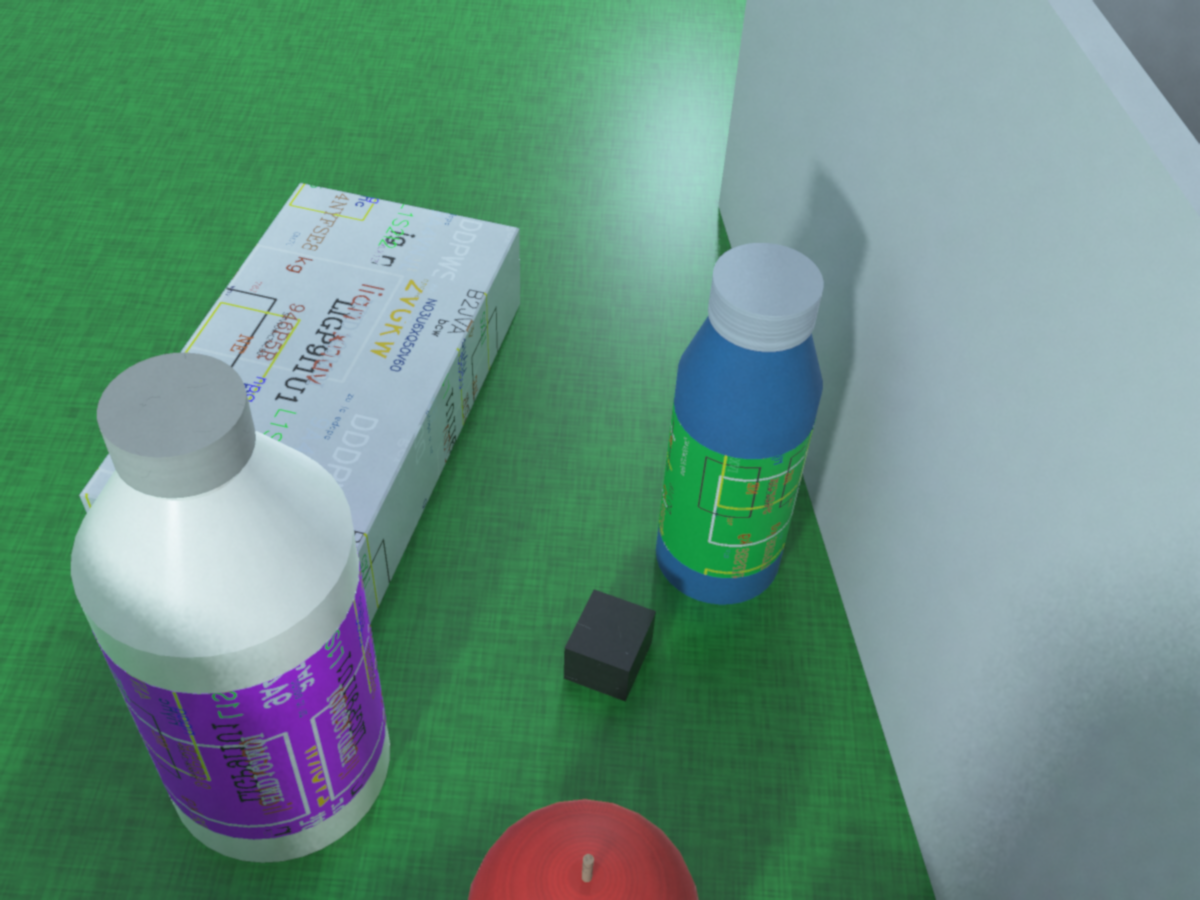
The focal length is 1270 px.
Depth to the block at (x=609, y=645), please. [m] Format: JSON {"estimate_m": 0.390}
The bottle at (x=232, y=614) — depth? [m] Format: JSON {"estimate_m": 0.278}
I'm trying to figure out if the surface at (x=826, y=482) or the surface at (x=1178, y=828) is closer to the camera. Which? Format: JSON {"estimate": "surface at (x=1178, y=828)"}
